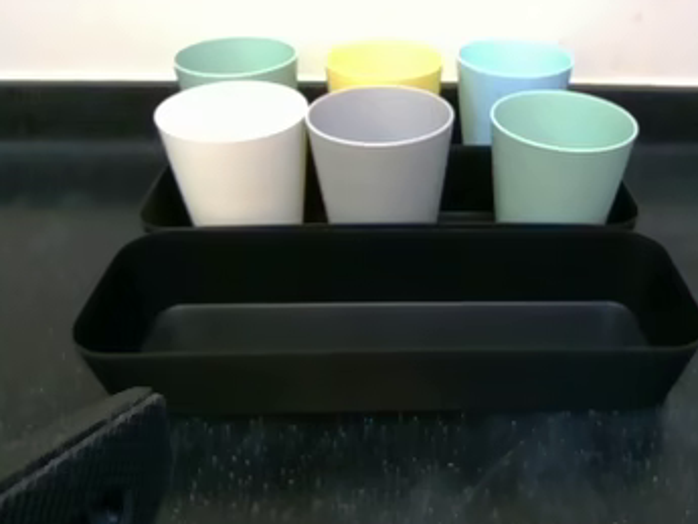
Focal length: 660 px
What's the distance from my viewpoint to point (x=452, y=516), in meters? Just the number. 0.243
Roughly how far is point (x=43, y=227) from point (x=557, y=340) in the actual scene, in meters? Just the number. 0.312
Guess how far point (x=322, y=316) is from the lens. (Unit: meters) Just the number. 0.337
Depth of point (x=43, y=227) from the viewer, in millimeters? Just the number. 425
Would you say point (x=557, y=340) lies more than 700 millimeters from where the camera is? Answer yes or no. no
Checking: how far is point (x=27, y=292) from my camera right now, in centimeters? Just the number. 37.4
